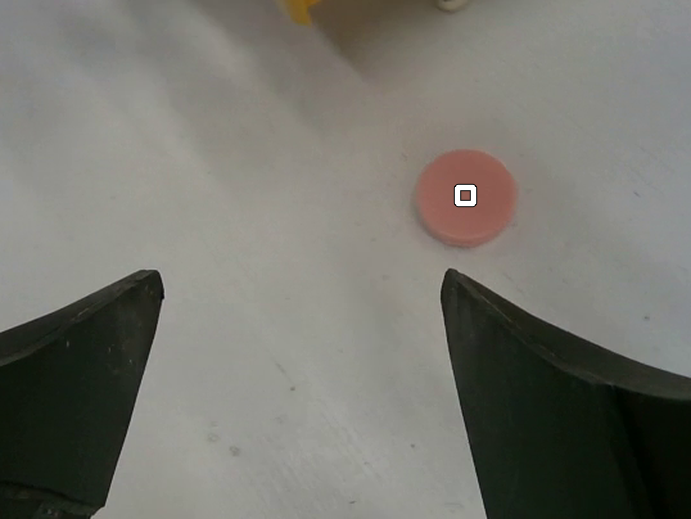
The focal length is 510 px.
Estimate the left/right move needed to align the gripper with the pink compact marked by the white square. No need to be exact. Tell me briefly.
9cm to the right.
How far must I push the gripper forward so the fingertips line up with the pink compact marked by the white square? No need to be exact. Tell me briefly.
I'd say 11cm.
